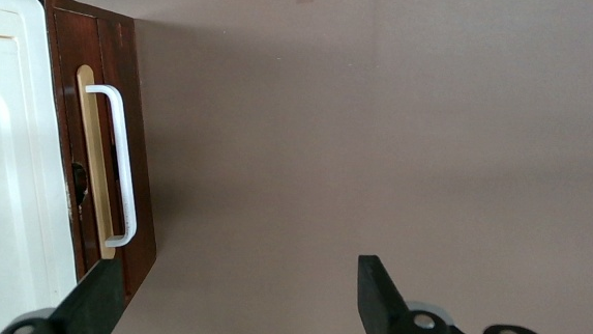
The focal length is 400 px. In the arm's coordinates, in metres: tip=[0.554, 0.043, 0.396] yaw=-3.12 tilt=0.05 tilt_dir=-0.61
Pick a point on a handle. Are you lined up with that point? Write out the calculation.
Handle: pixel (122, 167)
Where the gripper would land: (267, 115)
Gap right in the image ≈ -0.143 m
Gap up in the image ≈ -0.032 m
Image right, in the arm's axes = (cos(yaw), sin(yaw)) = (cos(-3.12), sin(-3.12)) = (-1.000, -0.022)
Image up, in the arm's axes = (-sin(yaw), cos(yaw)) = (0.022, -1.000)
Move = gap right × image right + gap up × image up = -0.143 × (-1.000, -0.022) + (-0.032) × (0.022, -1.000) = (0.142, 0.035) m
Goal = tip + move = (0.554, 0.043) + (0.142, 0.035) = (0.696, 0.078) m
Distance to move = √(0.142² + 0.035²) = 0.146 m
Lined up (within 0.02 m)? 0.146 ≥ 0.02, so no
